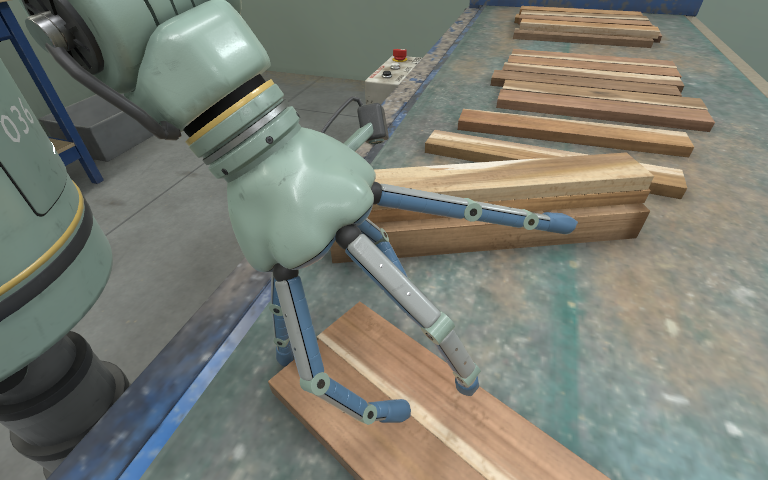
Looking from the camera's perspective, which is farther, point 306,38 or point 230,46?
point 306,38

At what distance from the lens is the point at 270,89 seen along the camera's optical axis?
0.21 meters

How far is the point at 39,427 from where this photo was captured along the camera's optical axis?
1.635ft

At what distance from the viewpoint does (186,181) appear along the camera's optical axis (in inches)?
85.29

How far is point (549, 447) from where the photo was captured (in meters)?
0.31

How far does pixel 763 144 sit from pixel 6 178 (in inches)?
42.39

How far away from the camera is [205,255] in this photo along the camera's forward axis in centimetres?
170.7

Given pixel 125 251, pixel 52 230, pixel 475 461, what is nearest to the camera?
pixel 475 461

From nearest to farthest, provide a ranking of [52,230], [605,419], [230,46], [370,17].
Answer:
[230,46] < [605,419] < [52,230] < [370,17]

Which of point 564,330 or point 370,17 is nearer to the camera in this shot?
point 564,330

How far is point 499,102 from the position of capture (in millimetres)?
853

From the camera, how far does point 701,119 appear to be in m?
0.76

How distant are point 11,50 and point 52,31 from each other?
290.5 centimetres

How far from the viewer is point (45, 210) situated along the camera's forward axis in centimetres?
36.3

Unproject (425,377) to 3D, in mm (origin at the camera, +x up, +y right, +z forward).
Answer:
(-123, 37, 356)

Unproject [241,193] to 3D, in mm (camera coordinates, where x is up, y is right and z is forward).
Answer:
(25, -77, 216)

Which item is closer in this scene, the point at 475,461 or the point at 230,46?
the point at 230,46

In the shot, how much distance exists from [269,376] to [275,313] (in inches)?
3.58

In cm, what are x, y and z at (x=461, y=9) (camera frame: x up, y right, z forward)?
(161.1, 54.2, 278.8)

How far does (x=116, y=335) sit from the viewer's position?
4.578 ft

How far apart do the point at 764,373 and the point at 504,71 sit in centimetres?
81.7

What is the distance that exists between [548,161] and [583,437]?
32.6cm

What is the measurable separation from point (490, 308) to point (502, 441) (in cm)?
15.4
